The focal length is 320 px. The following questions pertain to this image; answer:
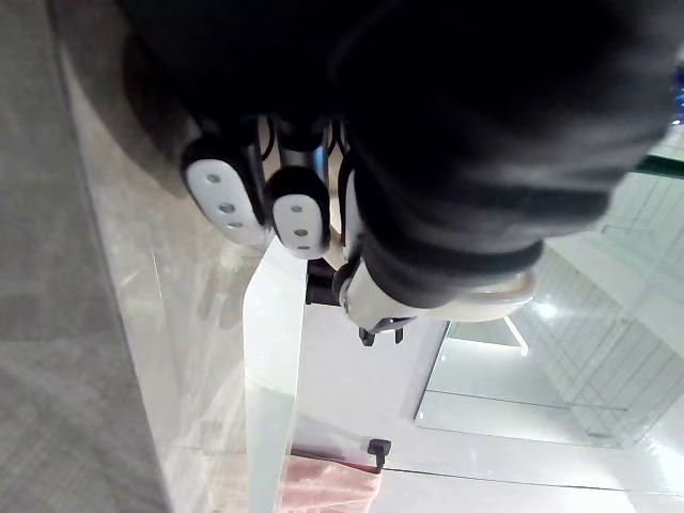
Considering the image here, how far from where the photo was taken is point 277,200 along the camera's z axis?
0.09 m

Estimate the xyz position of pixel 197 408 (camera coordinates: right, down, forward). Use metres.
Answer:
(-0.053, 0.048, 0.110)

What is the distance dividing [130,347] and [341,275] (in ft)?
0.21

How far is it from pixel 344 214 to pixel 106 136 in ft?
0.17

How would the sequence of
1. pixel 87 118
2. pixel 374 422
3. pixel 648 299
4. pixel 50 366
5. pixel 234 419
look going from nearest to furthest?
pixel 87 118
pixel 50 366
pixel 234 419
pixel 648 299
pixel 374 422

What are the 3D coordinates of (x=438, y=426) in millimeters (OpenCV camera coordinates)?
(222, 416, 850)

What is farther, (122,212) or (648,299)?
(648,299)

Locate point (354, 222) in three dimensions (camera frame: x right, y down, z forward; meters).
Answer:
(0.000, -0.011, 0.082)

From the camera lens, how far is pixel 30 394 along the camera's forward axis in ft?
0.24

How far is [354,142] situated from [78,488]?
12.5 cm

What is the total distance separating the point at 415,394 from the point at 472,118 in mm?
839

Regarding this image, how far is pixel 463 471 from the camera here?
0.93 m

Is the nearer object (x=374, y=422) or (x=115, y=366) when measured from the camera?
(x=115, y=366)

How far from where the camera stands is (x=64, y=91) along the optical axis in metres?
0.04

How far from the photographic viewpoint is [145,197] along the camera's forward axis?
68mm

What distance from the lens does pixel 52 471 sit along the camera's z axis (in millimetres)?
90

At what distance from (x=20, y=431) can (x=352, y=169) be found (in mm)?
106

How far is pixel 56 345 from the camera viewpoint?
67 mm

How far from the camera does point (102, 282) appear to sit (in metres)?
0.06

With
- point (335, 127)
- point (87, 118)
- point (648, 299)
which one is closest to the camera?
point (87, 118)

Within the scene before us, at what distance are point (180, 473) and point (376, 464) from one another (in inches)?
34.37

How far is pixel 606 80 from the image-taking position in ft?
0.13
